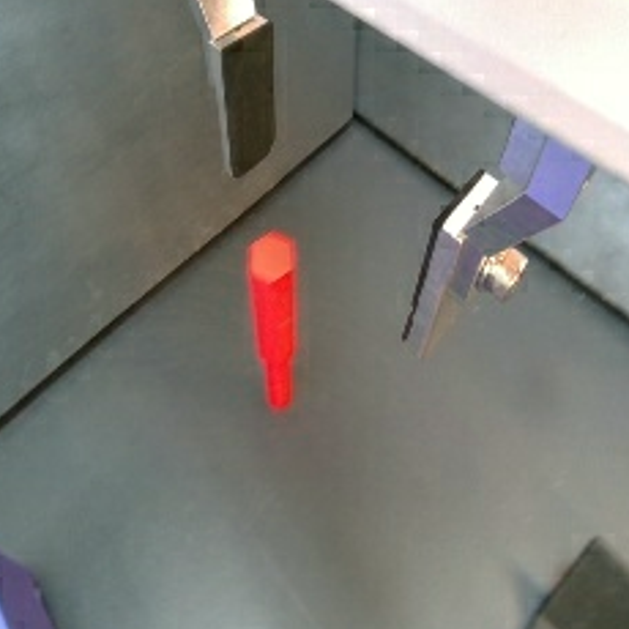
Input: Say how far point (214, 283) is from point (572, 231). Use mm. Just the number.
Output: 266
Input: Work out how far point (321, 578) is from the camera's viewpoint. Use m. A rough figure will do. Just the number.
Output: 0.23
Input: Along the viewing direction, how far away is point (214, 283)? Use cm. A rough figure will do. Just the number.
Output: 32
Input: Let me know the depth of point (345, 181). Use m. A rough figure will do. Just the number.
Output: 0.37
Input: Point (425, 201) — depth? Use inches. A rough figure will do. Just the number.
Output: 14
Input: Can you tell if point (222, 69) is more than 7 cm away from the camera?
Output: Yes.
